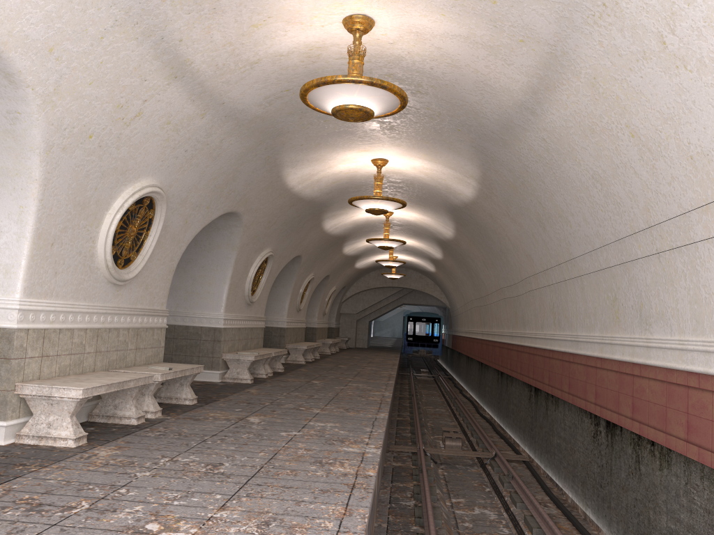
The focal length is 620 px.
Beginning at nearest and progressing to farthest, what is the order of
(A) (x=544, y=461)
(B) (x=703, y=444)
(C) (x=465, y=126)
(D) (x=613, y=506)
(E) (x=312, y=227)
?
(B) (x=703, y=444) < (D) (x=613, y=506) < (C) (x=465, y=126) < (A) (x=544, y=461) < (E) (x=312, y=227)

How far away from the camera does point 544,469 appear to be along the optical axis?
10.1 m

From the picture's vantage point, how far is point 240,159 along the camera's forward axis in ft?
27.5

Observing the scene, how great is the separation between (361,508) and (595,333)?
4504 mm

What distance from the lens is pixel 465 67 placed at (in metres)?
6.26

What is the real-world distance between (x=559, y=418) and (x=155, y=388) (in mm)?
5886

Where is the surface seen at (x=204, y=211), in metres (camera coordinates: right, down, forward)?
(-2.15, -0.79, 8.74)

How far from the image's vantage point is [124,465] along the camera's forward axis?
473cm

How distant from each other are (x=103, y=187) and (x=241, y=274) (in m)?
5.83

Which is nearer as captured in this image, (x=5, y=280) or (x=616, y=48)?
(x=616, y=48)

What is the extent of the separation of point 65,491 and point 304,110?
5.35 metres

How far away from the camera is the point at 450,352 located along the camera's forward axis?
32.2 m

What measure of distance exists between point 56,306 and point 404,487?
5145mm

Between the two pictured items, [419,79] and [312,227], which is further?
[312,227]

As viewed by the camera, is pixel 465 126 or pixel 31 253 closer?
pixel 31 253

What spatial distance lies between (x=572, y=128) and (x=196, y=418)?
5.08 metres

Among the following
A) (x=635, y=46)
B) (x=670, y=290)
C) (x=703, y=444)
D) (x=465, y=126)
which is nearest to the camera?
(x=635, y=46)

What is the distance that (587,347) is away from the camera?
7.69 meters

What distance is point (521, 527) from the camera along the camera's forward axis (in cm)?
718

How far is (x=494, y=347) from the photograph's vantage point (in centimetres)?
1571

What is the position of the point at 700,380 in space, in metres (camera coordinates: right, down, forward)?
(2.65, 0.87, 4.76)

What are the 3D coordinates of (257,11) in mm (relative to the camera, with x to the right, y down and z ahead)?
(-871, -2246, 5419)

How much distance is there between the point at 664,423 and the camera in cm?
536
